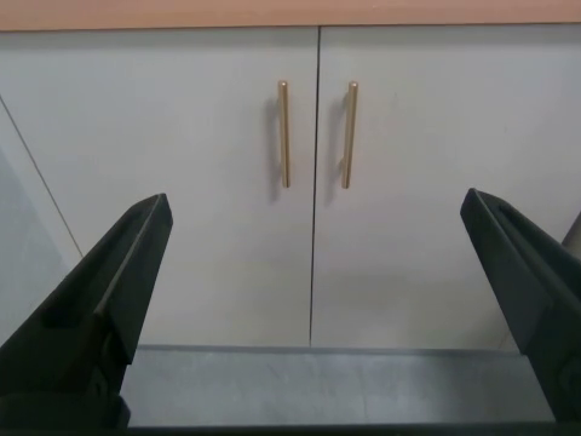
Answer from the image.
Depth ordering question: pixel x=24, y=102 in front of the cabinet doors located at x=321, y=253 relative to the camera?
Yep.

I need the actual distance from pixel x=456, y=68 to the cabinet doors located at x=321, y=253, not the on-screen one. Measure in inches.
13.7

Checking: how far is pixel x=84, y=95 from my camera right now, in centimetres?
48.1

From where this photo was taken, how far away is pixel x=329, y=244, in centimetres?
65.0

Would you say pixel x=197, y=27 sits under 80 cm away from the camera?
Yep.

